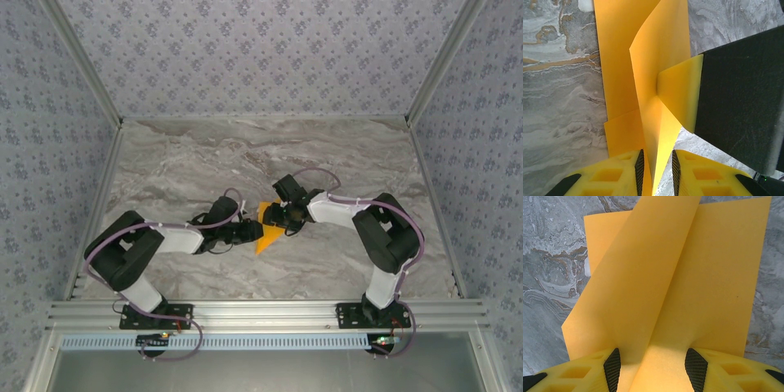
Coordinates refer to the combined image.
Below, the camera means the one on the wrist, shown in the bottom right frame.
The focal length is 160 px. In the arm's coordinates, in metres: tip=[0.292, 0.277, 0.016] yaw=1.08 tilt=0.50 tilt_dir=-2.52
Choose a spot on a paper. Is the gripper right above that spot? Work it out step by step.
Paper: at (719, 277)
Spot straight below the gripper: (655, 354)
Gap right in the picture ≈ 0.032 m
Gap up in the picture ≈ 0.046 m
Picture right, in the arm's axes = (cos(yaw), sin(yaw)) = (cos(1.08), sin(1.08)) = (0.471, 0.882)
Picture up, in the arm's axes = (-sin(yaw), cos(yaw)) = (-0.882, 0.471)
Move = gap right × picture right + gap up × picture up = 0.032 × (0.471, 0.882) + 0.046 × (-0.882, 0.471) = (-0.025, 0.050) m
Goal = tip + move = (0.292, 0.277) + (-0.025, 0.050) = (0.267, 0.327) m
Distance to move = √((-0.025)² + 0.050²) = 0.056 m
Lined up (within 0.02 m)? 0.056 ≥ 0.02, so no
